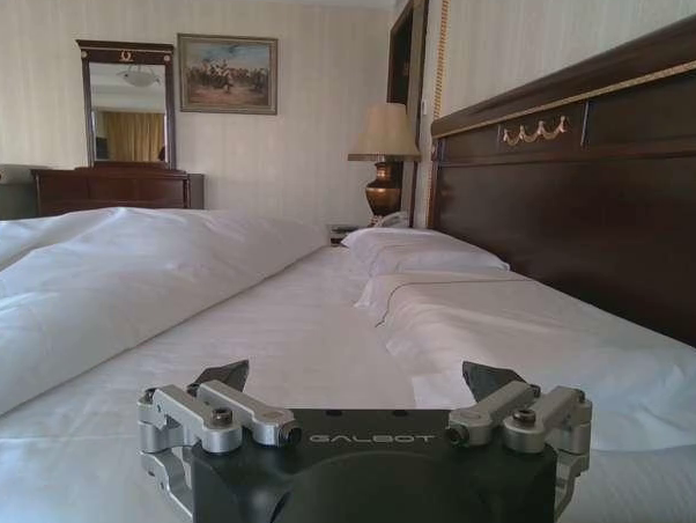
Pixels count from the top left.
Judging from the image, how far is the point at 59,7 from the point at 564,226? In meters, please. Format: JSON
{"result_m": 4.20}
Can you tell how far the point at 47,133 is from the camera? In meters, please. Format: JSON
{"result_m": 3.70}
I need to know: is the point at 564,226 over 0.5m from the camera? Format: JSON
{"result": true}
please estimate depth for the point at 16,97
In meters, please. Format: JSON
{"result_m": 3.63}
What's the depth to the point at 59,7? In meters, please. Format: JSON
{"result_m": 3.54}
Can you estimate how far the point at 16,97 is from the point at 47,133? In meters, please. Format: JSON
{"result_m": 0.36}
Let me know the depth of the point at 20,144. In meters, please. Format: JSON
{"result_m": 3.69}
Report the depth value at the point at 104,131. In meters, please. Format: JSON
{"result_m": 3.71}
